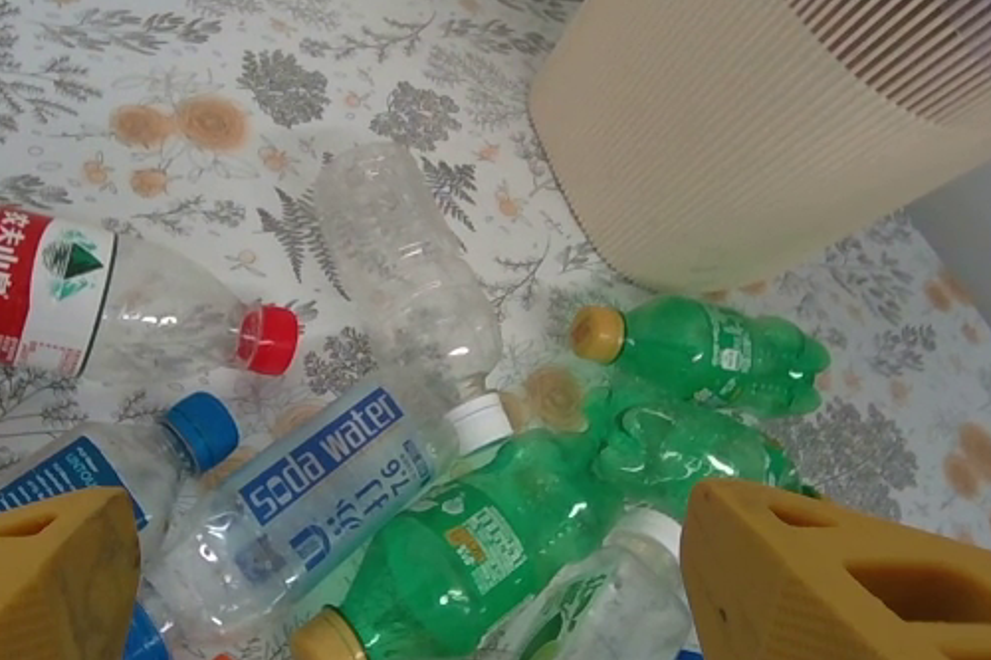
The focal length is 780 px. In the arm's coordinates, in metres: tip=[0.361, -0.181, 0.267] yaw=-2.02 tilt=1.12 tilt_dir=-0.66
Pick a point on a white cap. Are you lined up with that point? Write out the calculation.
White cap: at (478, 421)
Spot straight below the gripper: below the picture
Gap right in the picture ≈ 0.125 m
Gap up in the picture ≈ 0.116 m
Picture right, in the arm's axes = (cos(yaw), sin(yaw)) = (cos(-2.02), sin(-2.02)) = (-0.434, -0.901)
Picture up, in the arm's axes = (-sin(yaw), cos(yaw)) = (0.901, -0.434)
Move = gap right · picture right + gap up · picture up = 0.125 · (-0.434, -0.901) + 0.116 · (0.901, -0.434) = (0.050, -0.163) m
Goal = tip + move = (0.361, -0.181) + (0.050, -0.163) = (0.411, -0.344) m
Length of the move = √(0.050² + (-0.163)²) = 0.170 m
Lined up (within 0.02 m)? 0.170 ≥ 0.02, so no
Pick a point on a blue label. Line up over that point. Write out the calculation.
Blue label: at (294, 474)
Spot straight below the gripper: below the picture
Gap right in the picture ≈ 0.036 m
Gap up in the picture ≈ 0.075 m
Picture right, in the arm's axes = (cos(yaw), sin(yaw)) = (cos(-2.02), sin(-2.02)) = (-0.434, -0.901)
Picture up, in the arm's axes = (-sin(yaw), cos(yaw)) = (0.901, -0.434)
Move = gap right · picture right + gap up · picture up = 0.036 · (-0.434, -0.901) + 0.075 · (0.901, -0.434) = (0.052, -0.065) m
Goal = tip + move = (0.361, -0.181) + (0.052, -0.065) = (0.413, -0.246) m
Length of the move = √(0.052² + (-0.065)²) = 0.083 m
Lined up before the move (within 0.02 m)? 0.083 ≥ 0.02, so no
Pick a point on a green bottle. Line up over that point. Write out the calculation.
Green bottle: at (704, 351)
Spot straight below the gripper: below the picture
Gap right in the picture ≈ 0.262 m
Gap up in the picture ≈ 0.171 m
Picture right, in the arm's axes = (cos(yaw), sin(yaw)) = (cos(-2.02), sin(-2.02)) = (-0.434, -0.901)
Picture up, in the arm's axes = (-sin(yaw), cos(yaw)) = (0.901, -0.434)
Move = gap right · picture right + gap up · picture up = 0.262 · (-0.434, -0.901) + 0.171 · (0.901, -0.434) = (0.040, -0.310) m
Goal = tip + move = (0.361, -0.181) + (0.040, -0.310) = (0.401, -0.491) m
Length of the move = √(0.040² + (-0.310)²) = 0.313 m
Lined up before the move (within 0.02 m)? 0.313 ≥ 0.02, so no
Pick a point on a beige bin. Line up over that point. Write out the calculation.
Beige bin: at (783, 62)
Spot straight below the gripper: below the picture
Gap right in the picture ≈ 0.231 m
Gap up in the picture ≈ 0.257 m
Picture right, in the arm's axes = (cos(yaw), sin(yaw)) = (cos(-2.02), sin(-2.02)) = (-0.434, -0.901)
Picture up, in the arm's axes = (-sin(yaw), cos(yaw)) = (0.901, -0.434)
Move = gap right · picture right + gap up · picture up = 0.231 · (-0.434, -0.901) + 0.257 · (0.901, -0.434) = (0.131, -0.320) m
Goal = tip + move = (0.361, -0.181) + (0.131, -0.320) = (0.492, -0.501) m
Length of the move = √(0.131² + (-0.320)²) = 0.346 m
Lined up before the move (within 0.02 m)? 0.346 ≥ 0.02, so no
